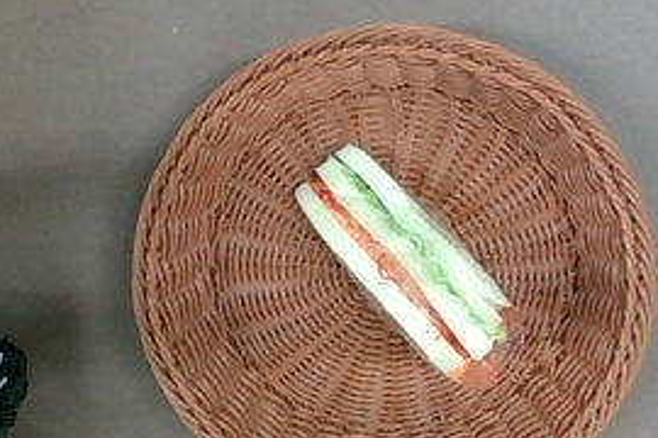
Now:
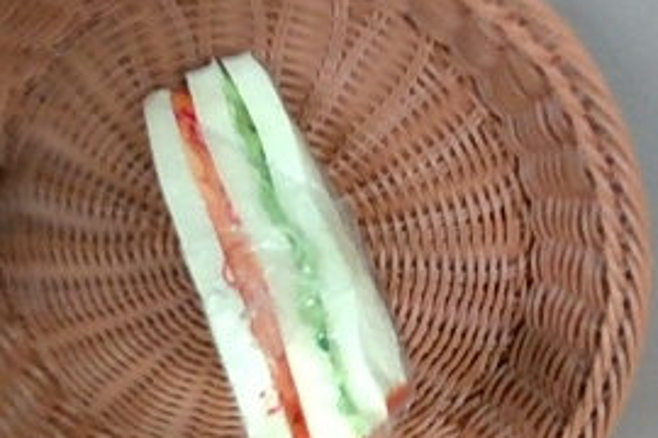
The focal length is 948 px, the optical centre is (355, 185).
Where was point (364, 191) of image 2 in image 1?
[447, 205]
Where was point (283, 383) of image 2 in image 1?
[437, 322]
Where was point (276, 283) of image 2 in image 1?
[413, 267]
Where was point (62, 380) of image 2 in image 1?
[290, 397]
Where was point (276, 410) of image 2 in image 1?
[439, 337]
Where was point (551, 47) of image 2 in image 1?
[529, 79]
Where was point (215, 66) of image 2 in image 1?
[331, 158]
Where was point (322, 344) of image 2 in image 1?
[452, 292]
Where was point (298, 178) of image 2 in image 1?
[405, 206]
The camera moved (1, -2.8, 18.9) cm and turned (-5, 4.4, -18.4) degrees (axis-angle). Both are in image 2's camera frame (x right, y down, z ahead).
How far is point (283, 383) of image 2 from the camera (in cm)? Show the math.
Same point in image 1: (437, 322)
Lens distortion: small
Corrected for the turn = (437, 322) rotated by (5, -4.4, 18.4) degrees = (331, 247)
Parallax in y = 247 - 383 = -136 px
Pixels from centre = 247 - 185 = 62 px
Depth = (focal length * move down - pixels from centre * move ahead) / parallax = (948 * (-2.8) - 62 * 18.9) / (-136) = (-2654.4 - 1171.8) / (-136) = -3826.2 / (-136) = 28.1 cm
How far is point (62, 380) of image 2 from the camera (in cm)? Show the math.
Same point in image 1: (290, 397)
Lens distortion: small
Corrected for the turn = (290, 397) rotated by (5, -4.4, 18.4) degrees = (168, 272)
Parallax in y = 272 - 380 = -108 px
Pixels from centre = 272 - 185 = 87 px
Depth = (focal length * move down - pixels from centre * move ahead) / parallax = (948 * (-2.8) - 87 * 18.9) / (-108) = (-2654.4 - 1644.3) / (-108) = -4298.7 / (-108) = 39.8 cm
